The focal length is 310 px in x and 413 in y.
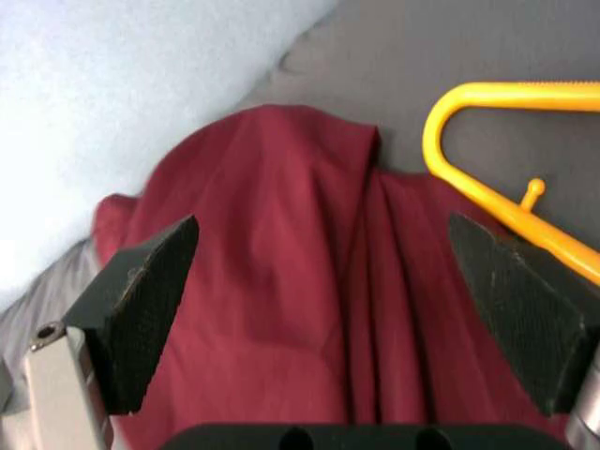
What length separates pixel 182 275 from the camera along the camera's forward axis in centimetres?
10.9

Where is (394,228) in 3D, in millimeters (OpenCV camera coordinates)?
(64, 1, 199)

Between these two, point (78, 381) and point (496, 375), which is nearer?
point (78, 381)

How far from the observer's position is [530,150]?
18.1 cm

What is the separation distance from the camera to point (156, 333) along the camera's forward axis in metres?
0.09

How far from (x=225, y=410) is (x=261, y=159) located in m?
0.15

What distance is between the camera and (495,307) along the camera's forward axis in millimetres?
95

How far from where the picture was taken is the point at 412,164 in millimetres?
221

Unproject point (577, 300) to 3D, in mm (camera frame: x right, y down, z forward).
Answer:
(67, 13, 72)

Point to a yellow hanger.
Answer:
(496, 151)

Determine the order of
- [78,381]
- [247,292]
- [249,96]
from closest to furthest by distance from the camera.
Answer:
[78,381], [247,292], [249,96]

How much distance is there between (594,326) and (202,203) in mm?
237

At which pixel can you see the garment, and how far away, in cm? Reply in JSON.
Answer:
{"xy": [272, 282], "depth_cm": 21.3}

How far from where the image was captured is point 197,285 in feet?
0.75

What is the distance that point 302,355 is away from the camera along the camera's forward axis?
0.19 meters

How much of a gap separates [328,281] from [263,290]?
0.05m

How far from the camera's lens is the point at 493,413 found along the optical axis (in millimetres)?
147

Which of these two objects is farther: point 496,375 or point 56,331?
point 496,375
